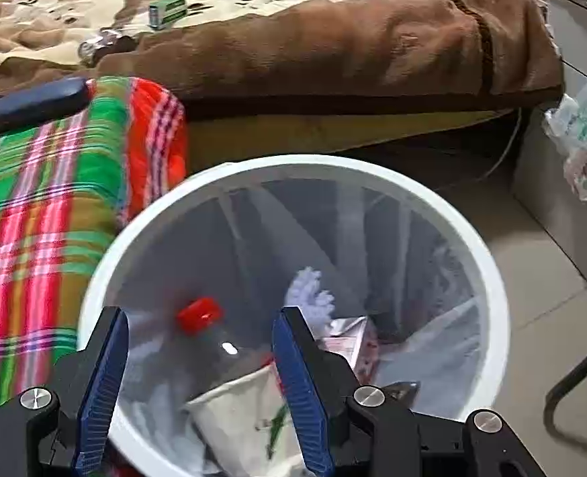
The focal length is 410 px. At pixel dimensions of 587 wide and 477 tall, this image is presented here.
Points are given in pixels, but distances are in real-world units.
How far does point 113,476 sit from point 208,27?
0.68 m

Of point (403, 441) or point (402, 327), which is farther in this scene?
point (402, 327)

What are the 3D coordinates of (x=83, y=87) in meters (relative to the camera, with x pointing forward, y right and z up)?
(0.376, -0.217, 0.162)

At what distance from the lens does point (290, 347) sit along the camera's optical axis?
0.10m

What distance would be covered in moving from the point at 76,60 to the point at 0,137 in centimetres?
41.6

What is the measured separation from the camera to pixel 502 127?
0.85 meters

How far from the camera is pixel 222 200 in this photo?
0.29 metres

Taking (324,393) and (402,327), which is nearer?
(324,393)

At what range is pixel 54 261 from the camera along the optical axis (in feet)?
0.76

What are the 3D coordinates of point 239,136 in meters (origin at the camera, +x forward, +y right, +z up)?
(0.681, -0.088, 0.172)

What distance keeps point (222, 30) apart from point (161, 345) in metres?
0.56

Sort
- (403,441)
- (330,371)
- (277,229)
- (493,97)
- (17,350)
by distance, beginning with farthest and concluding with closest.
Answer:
(493,97)
(277,229)
(17,350)
(330,371)
(403,441)

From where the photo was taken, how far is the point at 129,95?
1.428ft

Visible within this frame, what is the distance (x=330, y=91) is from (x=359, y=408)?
65.2cm

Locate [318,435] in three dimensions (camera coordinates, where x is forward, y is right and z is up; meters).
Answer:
(0.079, 0.007, -0.040)

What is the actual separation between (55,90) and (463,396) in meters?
0.46

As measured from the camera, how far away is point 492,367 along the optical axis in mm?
180

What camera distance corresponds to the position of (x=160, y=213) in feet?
0.85

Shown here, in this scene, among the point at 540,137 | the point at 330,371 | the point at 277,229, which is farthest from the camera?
the point at 540,137

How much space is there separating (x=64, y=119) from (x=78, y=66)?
15.43 inches

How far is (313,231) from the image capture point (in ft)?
1.06

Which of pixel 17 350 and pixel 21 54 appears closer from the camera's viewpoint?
pixel 17 350

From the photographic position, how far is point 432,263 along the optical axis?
27.2 centimetres
